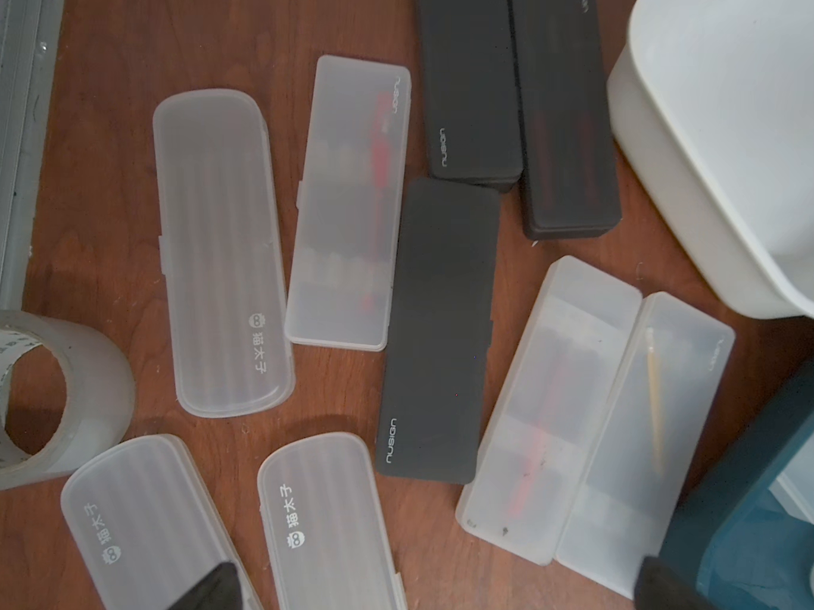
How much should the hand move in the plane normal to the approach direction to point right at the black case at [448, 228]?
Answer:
right by 0.4 cm, then up by 2.6 cm
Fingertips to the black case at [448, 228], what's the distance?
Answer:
22.9 cm
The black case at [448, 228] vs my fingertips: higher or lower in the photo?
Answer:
higher
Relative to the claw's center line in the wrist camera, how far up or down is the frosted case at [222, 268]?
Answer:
up by 0.5 cm
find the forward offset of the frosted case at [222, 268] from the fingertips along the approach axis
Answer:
20.6 cm
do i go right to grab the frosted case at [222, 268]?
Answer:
no
